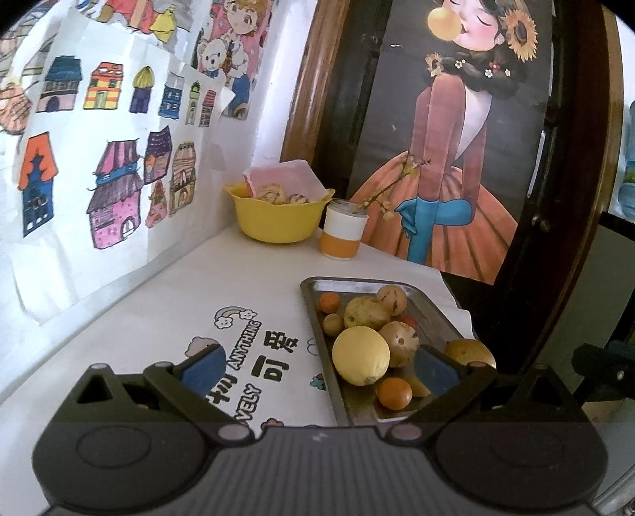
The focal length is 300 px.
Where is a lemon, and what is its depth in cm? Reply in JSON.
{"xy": [360, 351], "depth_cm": 26.2}
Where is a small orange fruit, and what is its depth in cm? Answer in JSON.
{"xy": [329, 301], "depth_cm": 38.3}
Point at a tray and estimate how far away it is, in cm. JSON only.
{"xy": [356, 405], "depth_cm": 24.9}
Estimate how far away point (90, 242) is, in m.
0.223
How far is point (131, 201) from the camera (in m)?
0.269
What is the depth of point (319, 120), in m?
0.609
